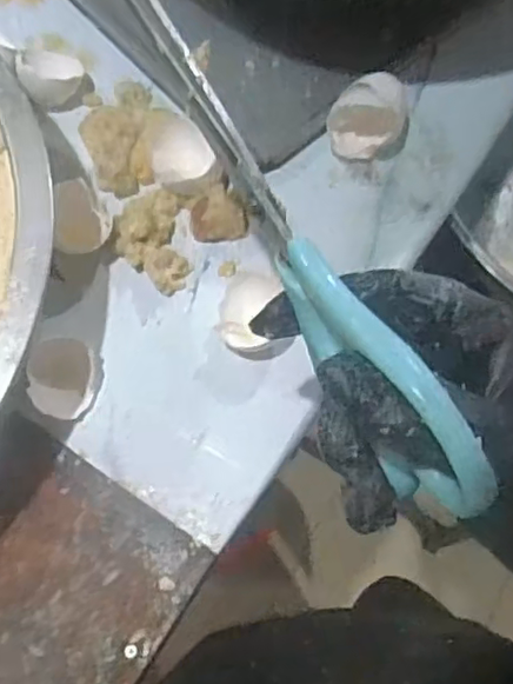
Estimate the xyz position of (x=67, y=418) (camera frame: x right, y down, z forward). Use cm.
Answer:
(-9.8, 4.0, 37.5)

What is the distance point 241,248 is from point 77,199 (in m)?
0.10

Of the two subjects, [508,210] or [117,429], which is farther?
[508,210]

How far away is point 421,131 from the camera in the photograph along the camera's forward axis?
1.485 feet

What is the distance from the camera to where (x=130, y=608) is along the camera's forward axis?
1.154 ft

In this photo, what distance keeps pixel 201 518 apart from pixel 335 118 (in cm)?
23.8

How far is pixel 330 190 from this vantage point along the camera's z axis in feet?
1.44

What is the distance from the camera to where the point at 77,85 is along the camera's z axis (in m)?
0.44

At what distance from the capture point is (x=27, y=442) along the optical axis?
378 millimetres

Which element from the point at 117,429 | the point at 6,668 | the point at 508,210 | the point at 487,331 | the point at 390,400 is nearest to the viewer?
the point at 390,400

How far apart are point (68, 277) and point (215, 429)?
0.404 feet

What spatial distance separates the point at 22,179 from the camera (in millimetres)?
346

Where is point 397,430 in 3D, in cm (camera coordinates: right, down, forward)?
(4.1, 2.6, 21.6)

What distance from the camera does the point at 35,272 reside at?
0.33 metres

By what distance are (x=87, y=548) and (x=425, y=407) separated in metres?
0.22

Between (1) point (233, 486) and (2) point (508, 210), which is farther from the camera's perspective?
(2) point (508, 210)

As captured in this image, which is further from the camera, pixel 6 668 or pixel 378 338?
pixel 6 668

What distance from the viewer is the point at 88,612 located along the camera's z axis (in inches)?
13.77

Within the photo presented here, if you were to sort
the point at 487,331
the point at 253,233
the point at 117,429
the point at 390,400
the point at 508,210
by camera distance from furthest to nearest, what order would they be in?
the point at 508,210, the point at 253,233, the point at 117,429, the point at 487,331, the point at 390,400

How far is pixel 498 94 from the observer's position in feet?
1.54

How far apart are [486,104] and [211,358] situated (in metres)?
0.24

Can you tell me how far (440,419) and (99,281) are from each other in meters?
0.26

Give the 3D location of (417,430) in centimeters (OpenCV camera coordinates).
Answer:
(4.6, 2.5, 21.3)
